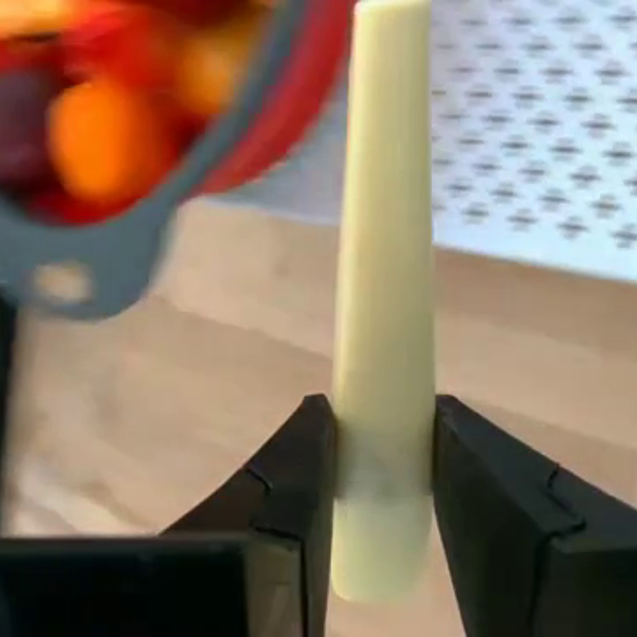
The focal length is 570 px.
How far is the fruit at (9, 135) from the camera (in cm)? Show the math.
True size ≈ 4.2 cm
Endpoints: (9, 71), (9, 188)
Size in the image = 188 − 71 = 117 px
Depth = focal length × true size ÷ size in the image = 570 × 4.2 ÷ 117 = 20.5 cm
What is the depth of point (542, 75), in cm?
18.6
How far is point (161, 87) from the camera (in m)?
0.19
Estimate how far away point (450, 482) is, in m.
0.09
